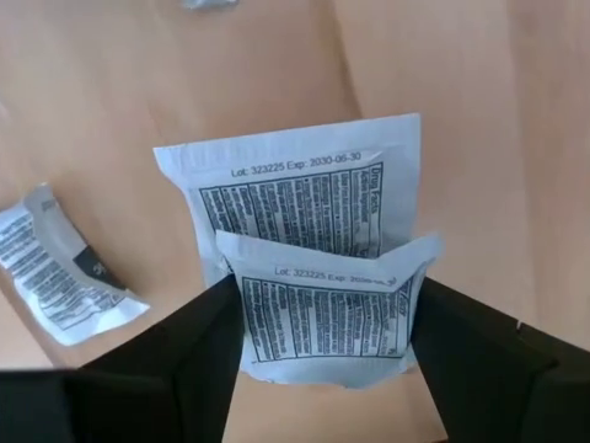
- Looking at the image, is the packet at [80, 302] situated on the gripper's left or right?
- Left.
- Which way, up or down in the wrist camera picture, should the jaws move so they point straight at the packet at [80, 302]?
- Down.
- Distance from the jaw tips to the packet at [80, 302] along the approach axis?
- ~2.5 cm.
